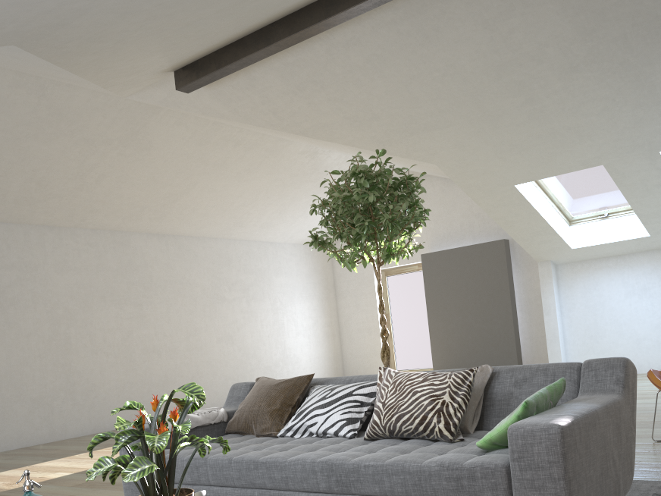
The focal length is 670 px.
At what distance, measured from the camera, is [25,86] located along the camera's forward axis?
692cm

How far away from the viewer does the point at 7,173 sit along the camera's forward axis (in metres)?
7.95

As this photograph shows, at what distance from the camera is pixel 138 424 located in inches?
79.5

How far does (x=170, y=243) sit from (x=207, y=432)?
6.99 m

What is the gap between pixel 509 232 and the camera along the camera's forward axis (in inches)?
353

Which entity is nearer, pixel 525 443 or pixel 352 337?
pixel 525 443

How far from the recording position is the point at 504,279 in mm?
10727

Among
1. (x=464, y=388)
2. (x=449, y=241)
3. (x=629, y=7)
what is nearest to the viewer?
(x=464, y=388)

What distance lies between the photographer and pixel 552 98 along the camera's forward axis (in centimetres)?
641

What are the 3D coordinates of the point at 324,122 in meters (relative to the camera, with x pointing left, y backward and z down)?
(0.06, -7.37, -1.32)

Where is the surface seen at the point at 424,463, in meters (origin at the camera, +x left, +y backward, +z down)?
(-0.35, -2.44, 0.81)

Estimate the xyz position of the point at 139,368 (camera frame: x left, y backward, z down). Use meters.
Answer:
(2.73, -9.75, 1.74)

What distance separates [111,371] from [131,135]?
10.9 ft

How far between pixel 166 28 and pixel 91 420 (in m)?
5.94

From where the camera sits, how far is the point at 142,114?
791 cm

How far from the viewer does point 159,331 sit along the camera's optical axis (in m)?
10.1

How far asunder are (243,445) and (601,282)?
720cm

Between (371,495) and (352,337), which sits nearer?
(371,495)

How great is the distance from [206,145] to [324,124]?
213 centimetres

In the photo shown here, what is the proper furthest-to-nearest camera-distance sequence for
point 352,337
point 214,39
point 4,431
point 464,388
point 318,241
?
point 352,337, point 4,431, point 214,39, point 318,241, point 464,388

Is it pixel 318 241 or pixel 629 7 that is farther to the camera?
pixel 629 7

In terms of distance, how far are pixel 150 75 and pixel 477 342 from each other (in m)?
6.73

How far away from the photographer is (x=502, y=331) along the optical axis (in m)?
10.7
